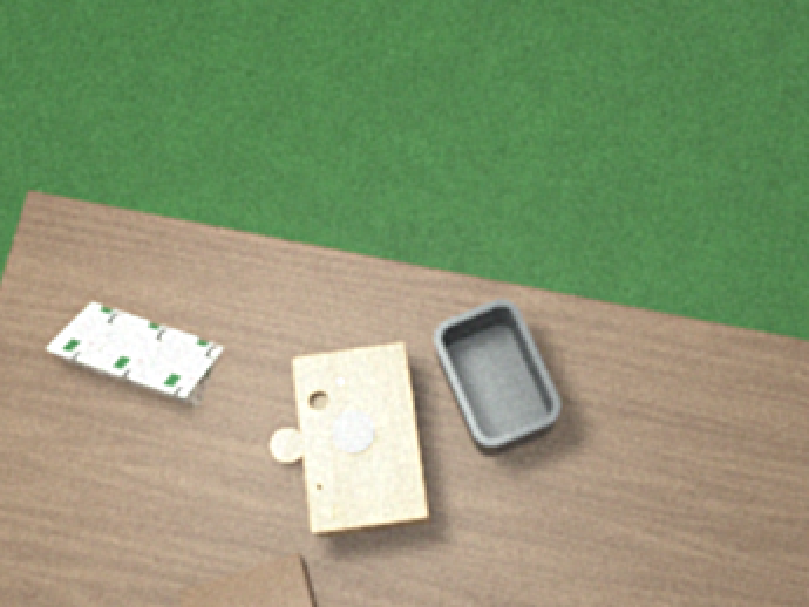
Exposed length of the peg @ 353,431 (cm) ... 1.2
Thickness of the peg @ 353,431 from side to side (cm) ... 3.8
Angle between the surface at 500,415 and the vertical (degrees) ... 90
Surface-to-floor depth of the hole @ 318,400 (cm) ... 3.0
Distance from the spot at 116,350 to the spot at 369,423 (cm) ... 26.8
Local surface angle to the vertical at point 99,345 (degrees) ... 46
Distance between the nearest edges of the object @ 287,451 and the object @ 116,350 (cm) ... 8.6
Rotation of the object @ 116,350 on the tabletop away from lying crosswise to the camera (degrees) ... 19
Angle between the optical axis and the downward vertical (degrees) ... 15
